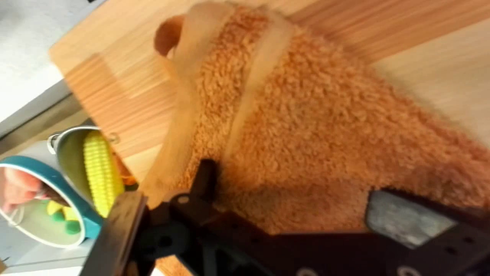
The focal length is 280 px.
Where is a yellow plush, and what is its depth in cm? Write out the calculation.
Position in the image: (100, 169)
Edge pixels: (87, 177), (118, 169)
Span in pixels = sqrt((118 - 87)^2 + (177 - 169)^2) = 32 px
Real span: about 3.2 cm
Depth = focal length * real span / span in pixels = 280 * 3.2 / 32 = 28.0 cm
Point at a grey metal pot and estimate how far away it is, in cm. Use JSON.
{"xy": [71, 153], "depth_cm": 27.9}
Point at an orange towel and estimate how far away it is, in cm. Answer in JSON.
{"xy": [306, 126], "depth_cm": 12.0}
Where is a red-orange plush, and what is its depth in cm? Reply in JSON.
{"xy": [17, 188], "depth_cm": 30.2}
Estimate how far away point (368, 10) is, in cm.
10.3
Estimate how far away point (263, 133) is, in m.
0.124
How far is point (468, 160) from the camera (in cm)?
10.6
